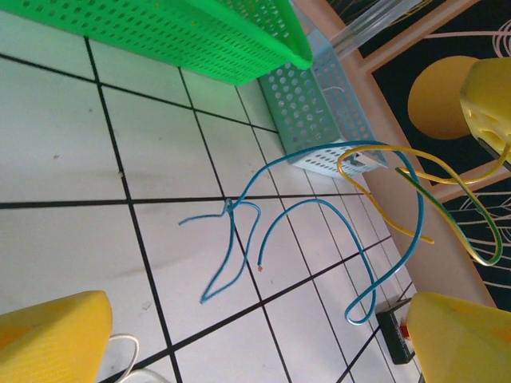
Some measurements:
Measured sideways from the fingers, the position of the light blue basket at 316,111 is 7.8 centimetres to the right.
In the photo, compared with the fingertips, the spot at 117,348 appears lower.
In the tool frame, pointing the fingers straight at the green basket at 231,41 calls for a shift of 2.4 centimetres to the left and 6.8 centimetres up.
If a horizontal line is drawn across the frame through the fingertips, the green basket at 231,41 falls above it.
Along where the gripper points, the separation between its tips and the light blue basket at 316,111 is 34.6 centimetres.
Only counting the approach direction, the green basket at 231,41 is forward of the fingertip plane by 26.3 centimetres.
